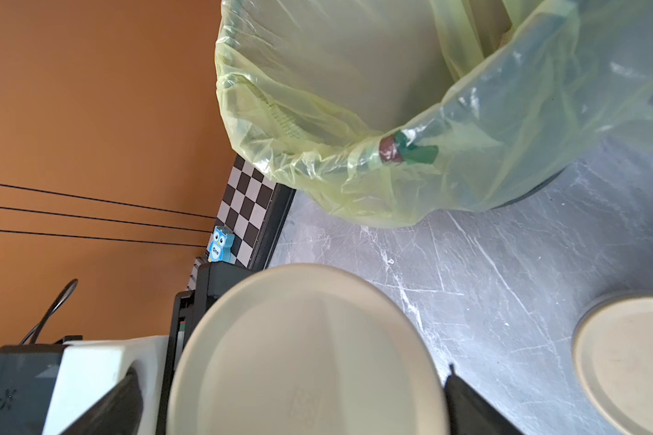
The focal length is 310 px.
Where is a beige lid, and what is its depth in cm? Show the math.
Position in the image: (268, 392)
Endpoints: (174, 381), (439, 381)
Span in pixels = 439 − 174 = 265 px
True span ≈ 7.5 cm
Distance = focal length × true span / span in pixels = 310 × 7.5 / 265 = 8.8 cm
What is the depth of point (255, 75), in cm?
24.3
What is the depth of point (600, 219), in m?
0.275
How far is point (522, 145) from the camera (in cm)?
12.2
